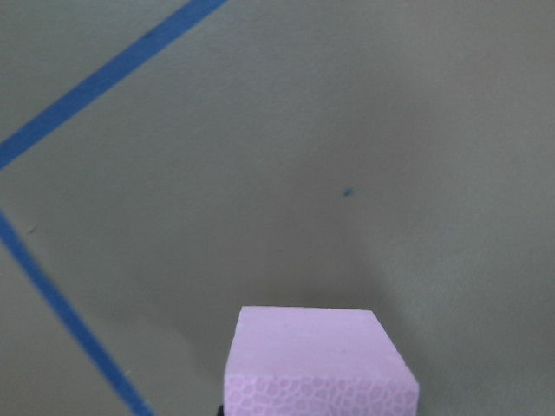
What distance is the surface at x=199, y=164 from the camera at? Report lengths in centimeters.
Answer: Around 19.6 centimeters
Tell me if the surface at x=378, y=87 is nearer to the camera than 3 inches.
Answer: No
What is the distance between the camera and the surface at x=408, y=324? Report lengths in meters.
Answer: Around 0.203 meters
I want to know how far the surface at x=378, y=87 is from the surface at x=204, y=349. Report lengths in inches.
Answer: Around 6.2 inches
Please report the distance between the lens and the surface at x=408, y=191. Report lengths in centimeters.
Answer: Around 19.5 centimeters
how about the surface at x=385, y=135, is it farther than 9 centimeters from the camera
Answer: Yes
